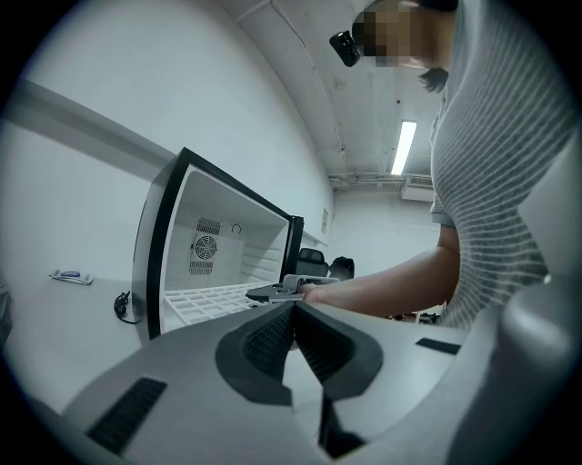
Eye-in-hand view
does the shelf near (204, 298) sit further than 30 cm away from the lens -> No.
Which object has the greater depth, the fridge near (183, 244) or pixel (316, 226)? -> Pixel (316, 226).
Given pixel (185, 269) and pixel (326, 244), return the one closer to the camera. -> Pixel (185, 269).
Quick one: depth of pixel (256, 296)? -> Around 25.3 cm.
Camera distance of pixel (396, 260)? -> Around 281.9 cm.
Estimate the distance from the camera to pixel (264, 206). -> Around 38.5 cm.
Measure the fridge near (183, 244) to the shelf near (204, 298), straight line. -> Around 25.1 cm.
What's the 3D distance pixel (316, 226) to pixel (264, 206)? -> Around 239.4 cm.
